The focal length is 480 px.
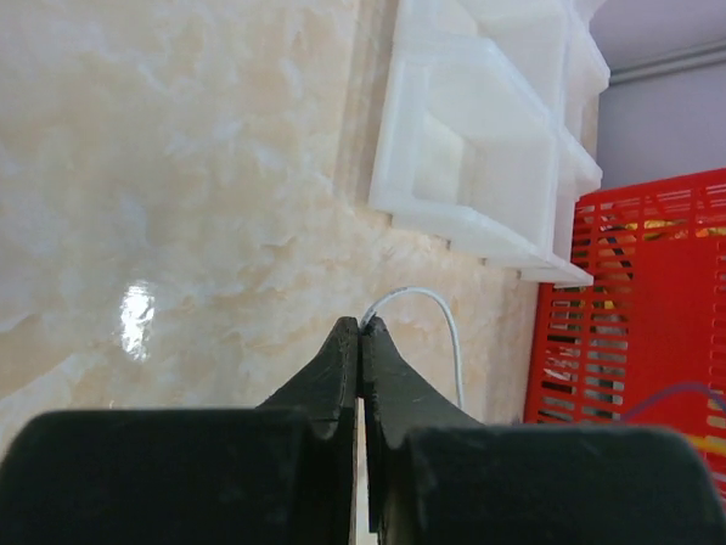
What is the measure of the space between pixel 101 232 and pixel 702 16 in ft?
2.74

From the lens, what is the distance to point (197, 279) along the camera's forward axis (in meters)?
0.25

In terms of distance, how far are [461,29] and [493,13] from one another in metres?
0.04

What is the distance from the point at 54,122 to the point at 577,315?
558 mm

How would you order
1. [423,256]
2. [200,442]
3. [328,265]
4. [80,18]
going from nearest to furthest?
[200,442] → [80,18] → [328,265] → [423,256]

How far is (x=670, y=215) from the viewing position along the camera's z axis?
1.727ft

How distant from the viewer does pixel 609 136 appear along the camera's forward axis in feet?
2.81

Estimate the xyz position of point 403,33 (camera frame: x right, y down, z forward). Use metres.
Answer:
(0.028, -0.168, 0.331)

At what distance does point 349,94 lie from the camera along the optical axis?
0.34 metres

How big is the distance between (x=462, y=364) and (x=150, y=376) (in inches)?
12.37

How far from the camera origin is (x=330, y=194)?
0.33m

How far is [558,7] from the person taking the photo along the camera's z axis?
43.4cm

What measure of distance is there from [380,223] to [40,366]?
23.9 centimetres

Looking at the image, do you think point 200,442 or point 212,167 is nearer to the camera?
point 200,442

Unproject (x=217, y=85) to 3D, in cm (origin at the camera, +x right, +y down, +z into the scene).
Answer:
(-8.0, -10.3, 25.8)

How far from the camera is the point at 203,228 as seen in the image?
0.837 ft

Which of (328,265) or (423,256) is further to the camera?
(423,256)

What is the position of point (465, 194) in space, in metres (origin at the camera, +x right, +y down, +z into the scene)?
(0.098, -0.075, 0.455)

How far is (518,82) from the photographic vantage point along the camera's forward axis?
361mm

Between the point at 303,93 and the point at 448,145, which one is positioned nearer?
the point at 303,93

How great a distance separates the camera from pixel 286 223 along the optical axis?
29.8 cm

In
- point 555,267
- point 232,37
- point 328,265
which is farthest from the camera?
point 555,267

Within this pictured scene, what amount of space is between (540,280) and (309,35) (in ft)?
1.25
